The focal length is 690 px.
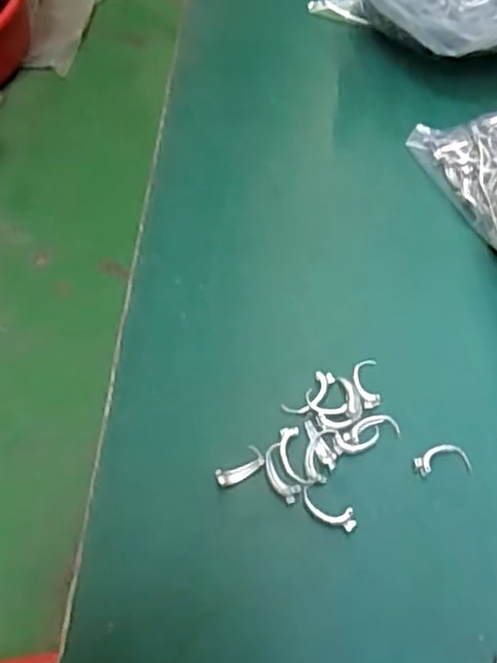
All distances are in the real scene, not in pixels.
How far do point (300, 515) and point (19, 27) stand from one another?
1.261 m

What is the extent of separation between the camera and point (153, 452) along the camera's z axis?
0.282 meters

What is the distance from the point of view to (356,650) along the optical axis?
0.253 metres

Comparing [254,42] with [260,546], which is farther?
[254,42]

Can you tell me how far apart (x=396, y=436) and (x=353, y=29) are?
252mm

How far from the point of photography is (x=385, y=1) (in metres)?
0.337

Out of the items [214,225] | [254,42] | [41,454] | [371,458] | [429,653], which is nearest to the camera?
[429,653]

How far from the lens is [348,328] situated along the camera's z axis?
0.307 meters

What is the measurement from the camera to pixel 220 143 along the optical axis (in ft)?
1.188

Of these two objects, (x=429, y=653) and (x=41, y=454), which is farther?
(x=41, y=454)

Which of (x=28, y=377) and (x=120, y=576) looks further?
(x=28, y=377)

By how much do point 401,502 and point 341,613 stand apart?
0.152 ft

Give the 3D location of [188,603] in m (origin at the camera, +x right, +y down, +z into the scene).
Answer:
(-0.021, 0.099, 0.263)

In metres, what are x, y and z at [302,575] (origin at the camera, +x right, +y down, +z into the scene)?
(0.021, 0.091, 0.265)

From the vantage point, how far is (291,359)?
301mm

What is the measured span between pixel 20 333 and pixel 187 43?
32.65 inches

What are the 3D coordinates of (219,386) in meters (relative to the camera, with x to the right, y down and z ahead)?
(-0.012, 0.023, 0.296)

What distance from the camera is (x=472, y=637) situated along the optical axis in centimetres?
25.1

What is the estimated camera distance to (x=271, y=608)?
0.858ft

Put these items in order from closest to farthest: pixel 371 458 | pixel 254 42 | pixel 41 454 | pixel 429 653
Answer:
pixel 429 653 → pixel 371 458 → pixel 254 42 → pixel 41 454

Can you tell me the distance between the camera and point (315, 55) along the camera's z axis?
0.394 m

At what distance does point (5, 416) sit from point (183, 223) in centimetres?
83.3

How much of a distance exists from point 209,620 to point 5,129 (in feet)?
3.962
